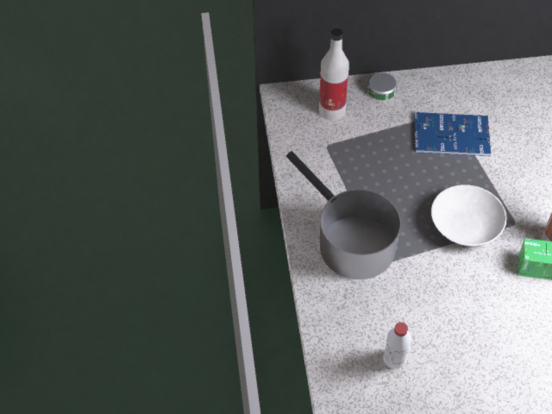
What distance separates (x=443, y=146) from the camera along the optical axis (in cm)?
255.3

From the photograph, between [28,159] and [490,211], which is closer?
[490,211]

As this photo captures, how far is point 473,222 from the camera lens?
2409mm

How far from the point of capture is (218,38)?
12.198 feet

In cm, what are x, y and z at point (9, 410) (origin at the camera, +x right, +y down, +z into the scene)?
(-80.2, 61.0, 277.7)

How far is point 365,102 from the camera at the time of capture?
8.752 ft

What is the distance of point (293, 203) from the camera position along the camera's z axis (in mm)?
2455

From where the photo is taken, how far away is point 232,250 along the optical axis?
2.036m

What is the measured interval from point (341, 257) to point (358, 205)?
0.630ft

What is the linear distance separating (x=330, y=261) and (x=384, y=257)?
0.136 m

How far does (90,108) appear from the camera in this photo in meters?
3.498

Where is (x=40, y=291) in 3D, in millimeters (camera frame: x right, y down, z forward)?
(-769, 275, 3023)

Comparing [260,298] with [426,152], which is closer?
[426,152]

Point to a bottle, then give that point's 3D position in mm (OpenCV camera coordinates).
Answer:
(397, 346), at (273, 314, 2082)

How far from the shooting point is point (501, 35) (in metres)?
2.681

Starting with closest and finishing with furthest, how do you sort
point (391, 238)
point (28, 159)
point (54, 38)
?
point (391, 238)
point (28, 159)
point (54, 38)

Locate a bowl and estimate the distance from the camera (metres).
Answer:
[468,215], 2.422 metres

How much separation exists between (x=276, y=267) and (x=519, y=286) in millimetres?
981

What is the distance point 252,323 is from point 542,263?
3.370 ft
